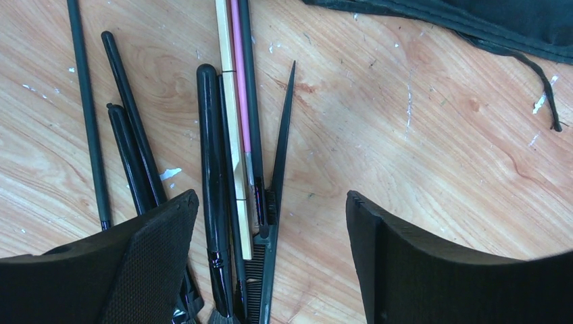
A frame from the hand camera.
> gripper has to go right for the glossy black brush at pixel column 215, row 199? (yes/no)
No
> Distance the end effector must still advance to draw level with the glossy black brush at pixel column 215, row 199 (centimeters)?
1.4
